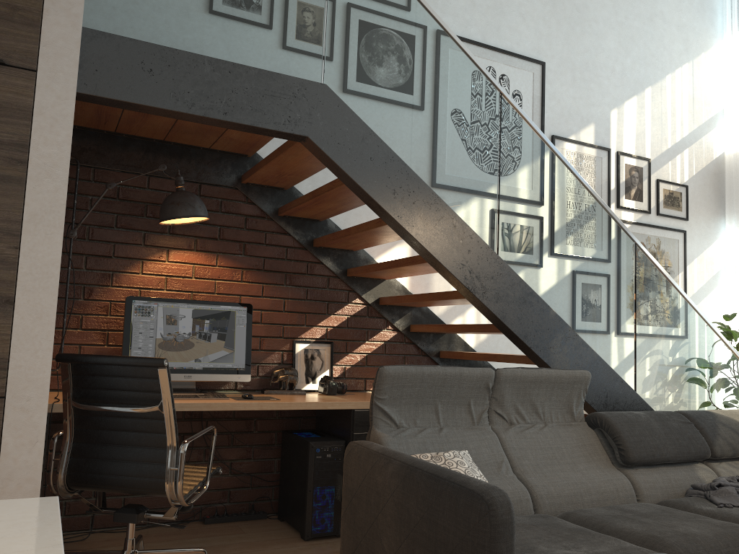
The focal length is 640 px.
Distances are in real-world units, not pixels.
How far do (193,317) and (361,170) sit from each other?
137cm

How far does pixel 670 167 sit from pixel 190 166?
4.33 m

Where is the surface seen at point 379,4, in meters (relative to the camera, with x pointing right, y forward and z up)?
(0.05, 3.20, 1.36)

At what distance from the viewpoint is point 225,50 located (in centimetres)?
282

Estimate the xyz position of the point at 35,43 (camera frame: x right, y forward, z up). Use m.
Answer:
(-1.19, 2.29, 0.83)

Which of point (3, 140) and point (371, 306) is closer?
point (3, 140)

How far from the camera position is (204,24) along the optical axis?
278cm

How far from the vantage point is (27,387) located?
2.20 meters

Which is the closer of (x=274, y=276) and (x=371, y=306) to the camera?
(x=274, y=276)

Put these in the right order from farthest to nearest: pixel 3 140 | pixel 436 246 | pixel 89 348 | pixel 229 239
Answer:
1. pixel 229 239
2. pixel 89 348
3. pixel 436 246
4. pixel 3 140

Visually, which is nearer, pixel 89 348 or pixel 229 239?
pixel 89 348

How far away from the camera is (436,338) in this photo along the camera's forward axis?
457cm

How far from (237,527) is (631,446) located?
7.20 ft

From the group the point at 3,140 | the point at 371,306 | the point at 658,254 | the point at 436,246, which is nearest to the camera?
the point at 3,140

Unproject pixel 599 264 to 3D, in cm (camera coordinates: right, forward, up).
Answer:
(135, 376, 7)

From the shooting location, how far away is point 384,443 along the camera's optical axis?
2.77 m

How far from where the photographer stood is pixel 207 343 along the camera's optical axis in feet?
12.0

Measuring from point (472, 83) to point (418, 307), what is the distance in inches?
65.9

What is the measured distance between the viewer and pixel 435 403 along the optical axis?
9.86ft

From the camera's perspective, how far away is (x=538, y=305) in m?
3.47

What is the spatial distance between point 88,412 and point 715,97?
623 cm

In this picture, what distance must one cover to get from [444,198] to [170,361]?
1.75 metres

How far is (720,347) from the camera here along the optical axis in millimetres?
4206
